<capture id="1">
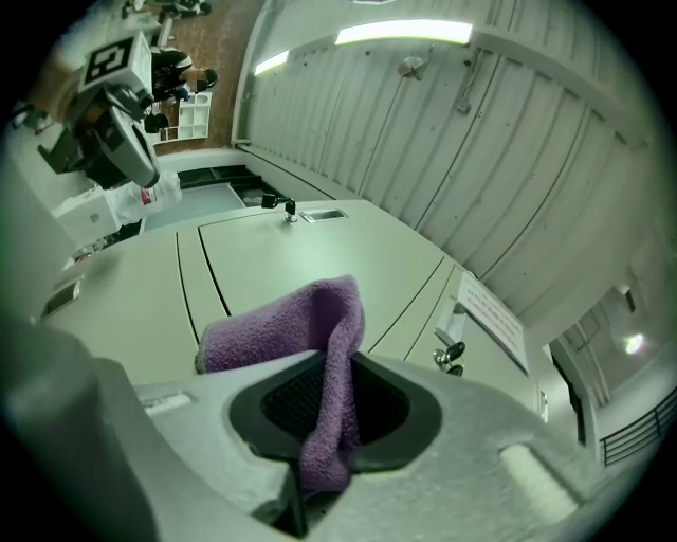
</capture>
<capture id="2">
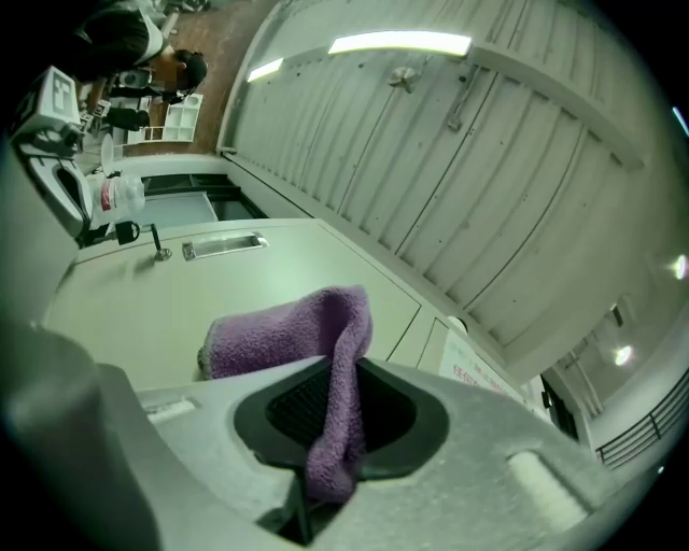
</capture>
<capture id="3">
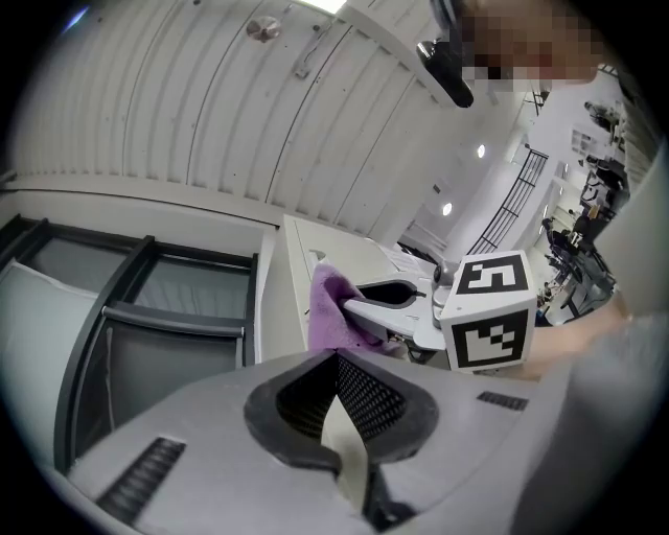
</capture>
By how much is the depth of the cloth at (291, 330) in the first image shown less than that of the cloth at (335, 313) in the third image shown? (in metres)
0.050 m
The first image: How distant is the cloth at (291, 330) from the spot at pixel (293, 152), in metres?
2.920 m
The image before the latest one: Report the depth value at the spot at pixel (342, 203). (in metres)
1.575 m
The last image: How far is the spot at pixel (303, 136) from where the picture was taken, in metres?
1.065 m
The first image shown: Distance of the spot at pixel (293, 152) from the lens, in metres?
2.172 m
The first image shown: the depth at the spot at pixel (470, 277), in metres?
0.324 m
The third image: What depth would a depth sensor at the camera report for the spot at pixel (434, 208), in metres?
4.753 m
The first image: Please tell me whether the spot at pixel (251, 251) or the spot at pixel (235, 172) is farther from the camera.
the spot at pixel (235, 172)
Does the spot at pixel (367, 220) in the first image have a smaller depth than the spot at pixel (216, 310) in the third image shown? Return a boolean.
true
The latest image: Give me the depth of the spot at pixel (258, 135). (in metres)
0.949 m
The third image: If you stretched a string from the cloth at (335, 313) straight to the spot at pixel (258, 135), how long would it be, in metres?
1.476 m
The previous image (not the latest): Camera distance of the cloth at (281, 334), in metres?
0.114 m
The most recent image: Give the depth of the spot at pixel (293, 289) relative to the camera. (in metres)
0.230 m
